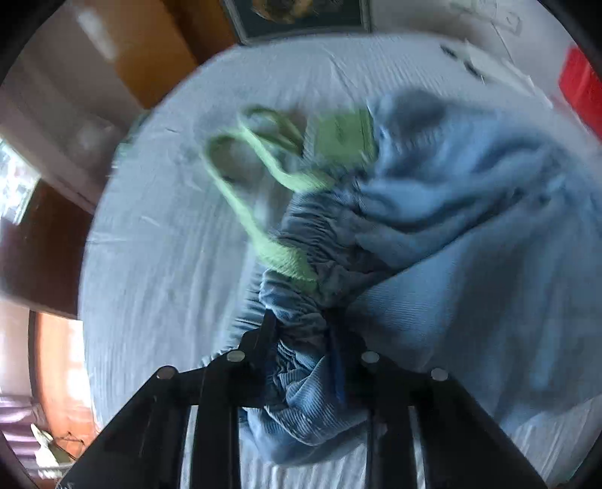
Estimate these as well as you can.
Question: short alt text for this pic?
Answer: Gripper over rumpled blue garment

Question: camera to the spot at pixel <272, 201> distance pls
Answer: About 0.180 m.

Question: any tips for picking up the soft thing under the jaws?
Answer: Pinch a thick fold of the fabric and lift slowly so it doesn't slip or snag.

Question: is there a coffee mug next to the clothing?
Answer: No, there's no mug next to it.

